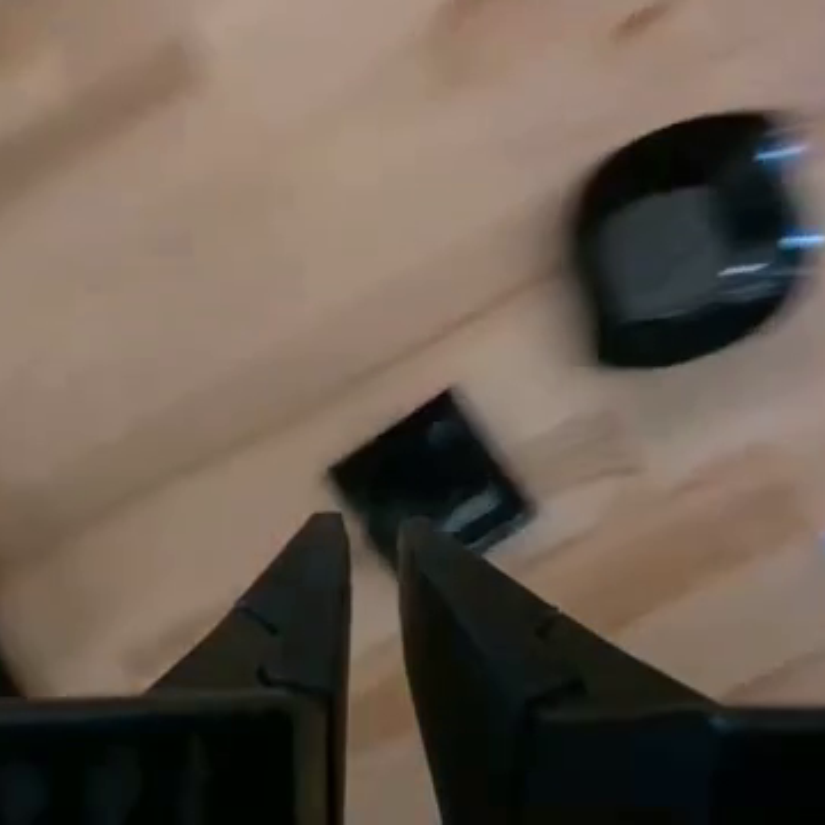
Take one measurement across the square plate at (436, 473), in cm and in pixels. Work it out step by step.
Physical span ≈ 6.0 cm
Opposite edges: (368, 536), (492, 452)
Apparent span = √((492 − 368)² + (536 − 452)²) = 150 px
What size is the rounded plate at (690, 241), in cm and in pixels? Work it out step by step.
Physical span ≈ 8.6 cm
Opposite edges: (666, 128), (723, 347)
Apparent span = √((723 − 666)² + (347 − 128)²) = 226 px
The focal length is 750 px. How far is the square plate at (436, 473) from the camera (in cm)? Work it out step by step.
Distance from the camera = focal length × physical span / apparent span = 750 × 6.0 / 150 = 30.0 cm
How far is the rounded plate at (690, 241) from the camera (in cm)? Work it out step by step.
Distance from the camera = focal length × physical span / apparent span = 750 × 8.6 / 226 = 28.5 cm
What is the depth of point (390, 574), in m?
0.314
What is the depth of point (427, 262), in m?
0.307
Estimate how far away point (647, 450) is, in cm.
30.3
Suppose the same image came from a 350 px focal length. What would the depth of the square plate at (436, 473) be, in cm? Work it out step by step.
Distance from the camera = focal length × physical span / apparent span = 350 × 6.0 / 150 = 14.0 cm
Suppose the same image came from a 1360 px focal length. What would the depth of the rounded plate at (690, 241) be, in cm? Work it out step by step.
Distance from the camera = focal length × physical span / apparent span = 1360 × 8.6 / 226 = 51.8 cm
